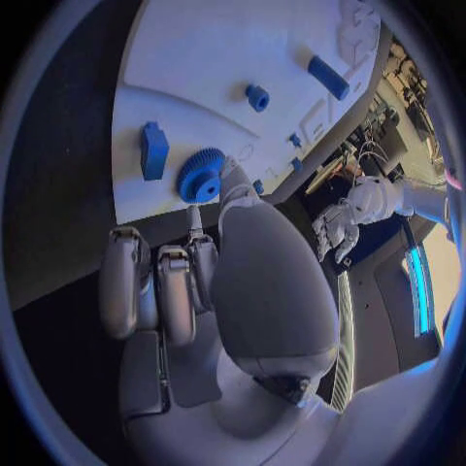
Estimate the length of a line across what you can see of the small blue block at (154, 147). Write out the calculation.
Actual size ≈ 3.2 cm
Opposite edges: (153, 122), (156, 179)
Size in pixels = √((156 - 153)² + (179 - 122)²) = 57 px
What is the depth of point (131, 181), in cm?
8.8
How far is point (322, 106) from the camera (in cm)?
13.8
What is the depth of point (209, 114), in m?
0.087
